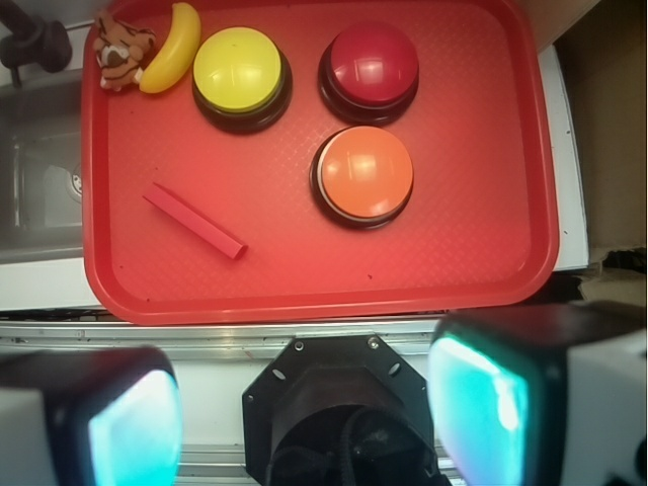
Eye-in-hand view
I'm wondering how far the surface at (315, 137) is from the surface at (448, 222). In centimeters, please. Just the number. 14.6
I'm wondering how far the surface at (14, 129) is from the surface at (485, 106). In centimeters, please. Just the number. 47.5
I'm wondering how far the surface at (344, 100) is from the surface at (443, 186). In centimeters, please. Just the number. 12.0
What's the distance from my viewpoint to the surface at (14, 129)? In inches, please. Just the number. 12.4
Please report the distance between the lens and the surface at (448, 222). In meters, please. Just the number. 0.306
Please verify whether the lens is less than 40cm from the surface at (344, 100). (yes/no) Yes.
